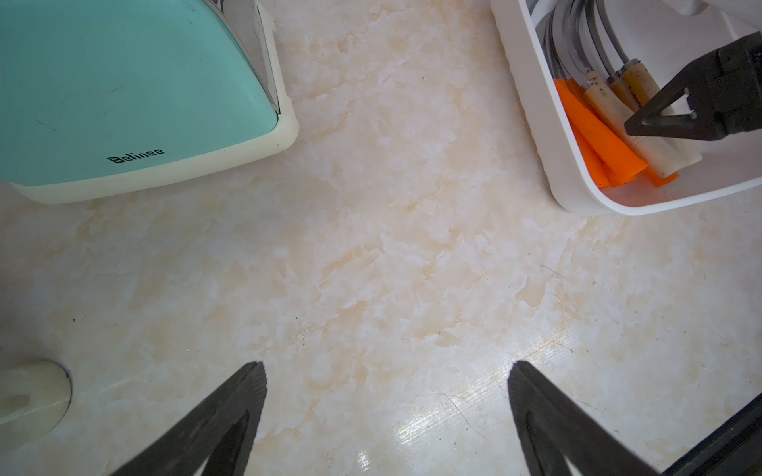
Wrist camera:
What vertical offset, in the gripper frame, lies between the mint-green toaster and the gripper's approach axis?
up 7.9 cm
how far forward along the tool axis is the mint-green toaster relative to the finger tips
roughly 14.9 cm
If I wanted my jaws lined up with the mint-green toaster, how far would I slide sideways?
left 17.3 cm
